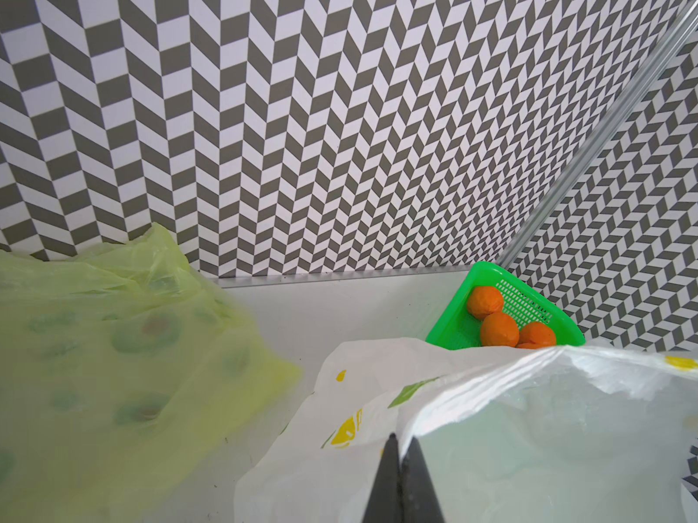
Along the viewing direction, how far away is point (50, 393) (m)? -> 0.321 meters
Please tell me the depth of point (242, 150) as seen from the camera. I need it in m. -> 0.390 meters
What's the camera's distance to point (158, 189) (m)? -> 0.389 meters
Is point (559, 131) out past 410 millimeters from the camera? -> yes
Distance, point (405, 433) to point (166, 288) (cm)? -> 40.7 centimeters
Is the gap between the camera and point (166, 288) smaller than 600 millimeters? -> yes
